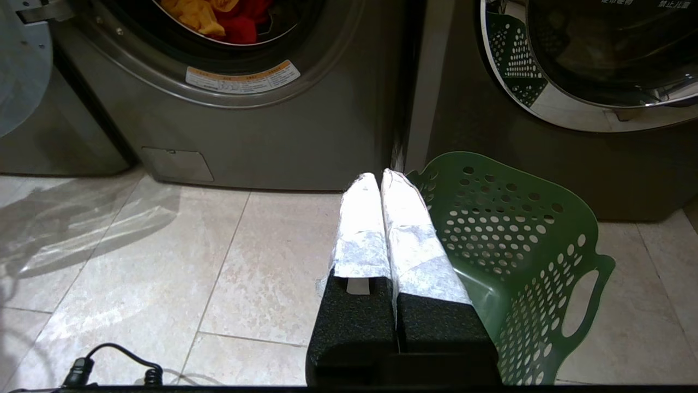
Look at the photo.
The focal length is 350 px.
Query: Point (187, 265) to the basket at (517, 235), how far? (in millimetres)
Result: 740 millimetres
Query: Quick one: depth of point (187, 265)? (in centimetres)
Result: 84.5 centimetres
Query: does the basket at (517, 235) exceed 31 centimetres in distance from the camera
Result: yes
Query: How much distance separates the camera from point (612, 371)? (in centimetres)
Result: 67.3 centimetres
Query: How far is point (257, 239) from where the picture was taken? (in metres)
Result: 0.884 metres
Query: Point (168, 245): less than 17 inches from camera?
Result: no
